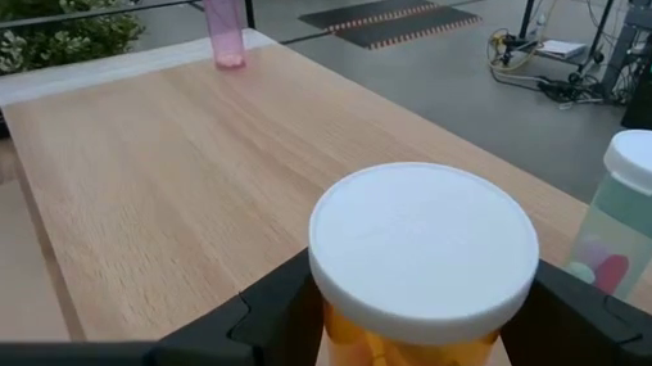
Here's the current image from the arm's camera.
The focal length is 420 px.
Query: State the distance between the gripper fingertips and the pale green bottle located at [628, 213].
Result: roughly 6.7cm
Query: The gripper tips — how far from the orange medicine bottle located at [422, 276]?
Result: roughly 3.3cm
